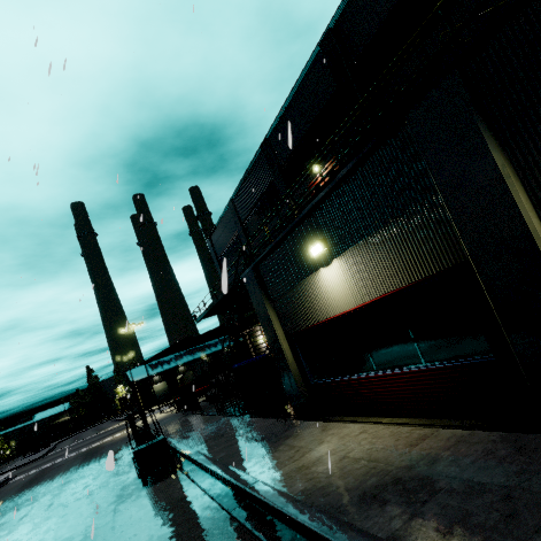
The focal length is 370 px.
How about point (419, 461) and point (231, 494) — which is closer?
point (419, 461)

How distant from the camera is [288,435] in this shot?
31.0 ft

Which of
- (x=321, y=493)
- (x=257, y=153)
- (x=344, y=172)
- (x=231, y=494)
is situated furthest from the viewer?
(x=257, y=153)

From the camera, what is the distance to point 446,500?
395cm

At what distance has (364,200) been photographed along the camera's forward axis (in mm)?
7109

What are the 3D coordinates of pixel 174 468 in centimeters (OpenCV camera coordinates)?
(-306, 635, 1170)

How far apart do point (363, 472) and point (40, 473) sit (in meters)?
33.3

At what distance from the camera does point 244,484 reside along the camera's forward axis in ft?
23.4

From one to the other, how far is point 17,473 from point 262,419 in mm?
40497

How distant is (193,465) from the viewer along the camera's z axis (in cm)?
1130

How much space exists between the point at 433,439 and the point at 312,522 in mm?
2392

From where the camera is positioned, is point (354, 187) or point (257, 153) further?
point (257, 153)

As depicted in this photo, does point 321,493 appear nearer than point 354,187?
Yes

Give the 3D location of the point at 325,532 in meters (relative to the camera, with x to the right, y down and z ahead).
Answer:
(0.68, 3.17, 4.27)

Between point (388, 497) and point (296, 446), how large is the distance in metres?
4.05

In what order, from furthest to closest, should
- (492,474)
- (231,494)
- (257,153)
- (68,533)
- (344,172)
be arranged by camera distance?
(257,153)
(68,533)
(231,494)
(344,172)
(492,474)

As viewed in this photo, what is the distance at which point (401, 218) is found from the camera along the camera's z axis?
643cm

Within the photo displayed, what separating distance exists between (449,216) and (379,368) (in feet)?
12.9

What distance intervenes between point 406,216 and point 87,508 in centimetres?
1295

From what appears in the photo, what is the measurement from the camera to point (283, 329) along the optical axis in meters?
11.4

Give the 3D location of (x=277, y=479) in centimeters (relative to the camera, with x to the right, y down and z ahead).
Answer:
(15, 392, 671)

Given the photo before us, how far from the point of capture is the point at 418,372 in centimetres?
689

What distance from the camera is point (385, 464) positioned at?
5.48m
